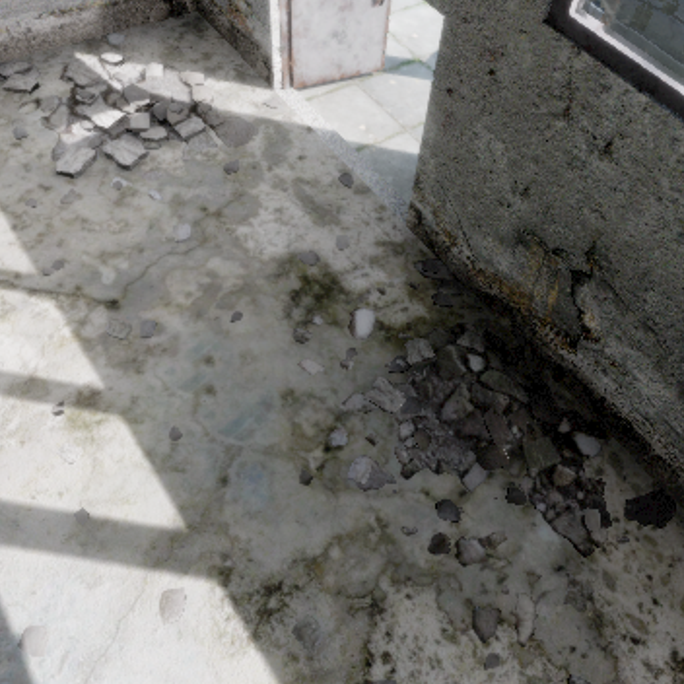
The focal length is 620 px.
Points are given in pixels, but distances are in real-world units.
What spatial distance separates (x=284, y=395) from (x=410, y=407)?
3.28 ft

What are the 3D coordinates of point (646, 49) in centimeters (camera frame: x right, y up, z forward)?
(429, 413, 797)

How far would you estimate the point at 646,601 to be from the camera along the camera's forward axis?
169 inches

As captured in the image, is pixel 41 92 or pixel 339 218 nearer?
pixel 339 218

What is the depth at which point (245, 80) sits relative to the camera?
704 cm

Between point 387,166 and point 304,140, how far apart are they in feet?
3.04

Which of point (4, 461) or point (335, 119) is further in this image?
point (335, 119)

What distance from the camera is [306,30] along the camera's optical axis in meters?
6.44

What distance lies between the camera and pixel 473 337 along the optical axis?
521 cm

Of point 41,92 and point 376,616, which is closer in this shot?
point 376,616

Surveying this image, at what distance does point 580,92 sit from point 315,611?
368cm

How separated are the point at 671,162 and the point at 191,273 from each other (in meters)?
3.97

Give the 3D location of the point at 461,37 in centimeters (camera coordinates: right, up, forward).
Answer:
(84, 213, 409)

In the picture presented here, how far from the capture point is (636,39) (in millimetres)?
8025

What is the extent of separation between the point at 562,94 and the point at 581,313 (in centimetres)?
165

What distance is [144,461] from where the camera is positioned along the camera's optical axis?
187 inches

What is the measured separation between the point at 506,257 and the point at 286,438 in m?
2.24

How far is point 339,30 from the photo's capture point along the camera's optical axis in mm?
6599

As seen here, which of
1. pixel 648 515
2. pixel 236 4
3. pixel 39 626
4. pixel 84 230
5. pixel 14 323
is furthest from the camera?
pixel 236 4

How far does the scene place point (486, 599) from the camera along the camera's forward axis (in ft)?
14.1

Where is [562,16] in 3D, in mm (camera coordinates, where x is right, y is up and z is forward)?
(1299, 1917, 3365)

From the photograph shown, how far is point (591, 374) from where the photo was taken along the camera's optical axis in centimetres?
474

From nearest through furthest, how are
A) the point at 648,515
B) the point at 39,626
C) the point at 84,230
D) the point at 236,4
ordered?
the point at 39,626
the point at 648,515
the point at 84,230
the point at 236,4
